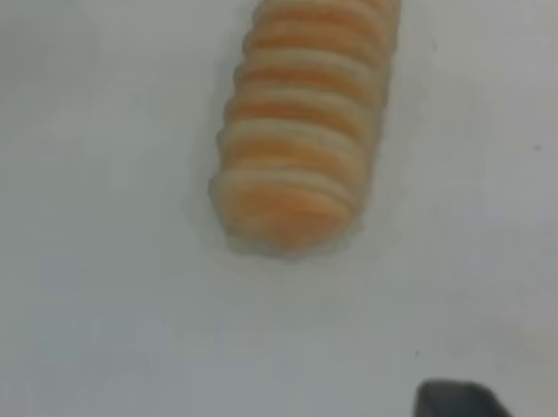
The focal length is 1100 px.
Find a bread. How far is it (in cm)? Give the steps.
Pixel: (306, 107)
Endpoints: (234, 79), (381, 110)
Size in the image = sqrt((381 - 234)**2 + (110 - 79)**2) = 150 px
Real size ~ 6.2 cm
Depth = focal length * real size / size in the image = 1100 * 6.2 / 150 = 45.5 cm
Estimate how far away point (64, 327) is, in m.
0.443
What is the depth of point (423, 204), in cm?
46.0
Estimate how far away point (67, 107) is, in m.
0.496
